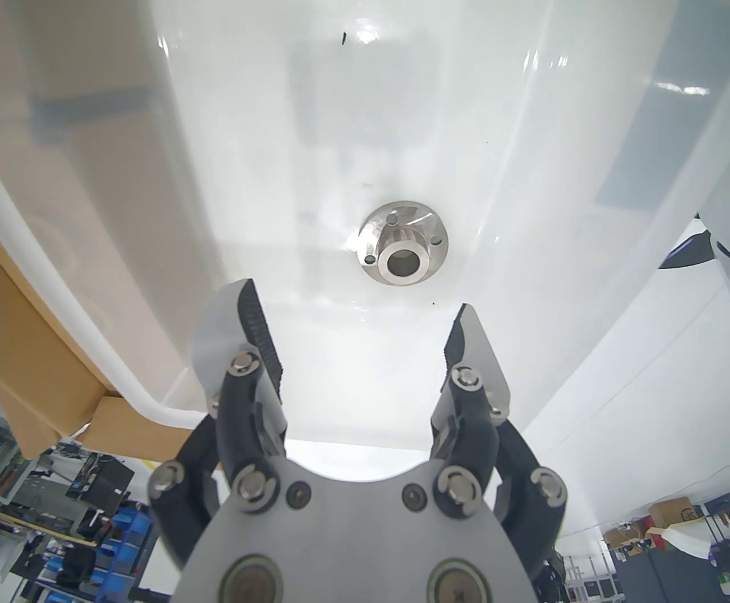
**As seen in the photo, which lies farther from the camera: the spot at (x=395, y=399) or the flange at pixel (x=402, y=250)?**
It's the spot at (x=395, y=399).

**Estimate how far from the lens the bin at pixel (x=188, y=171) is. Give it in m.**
Estimated at 0.149 m.

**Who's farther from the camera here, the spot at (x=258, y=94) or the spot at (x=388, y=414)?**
I think the spot at (x=388, y=414).

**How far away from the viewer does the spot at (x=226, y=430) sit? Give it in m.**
0.070 m from the camera.

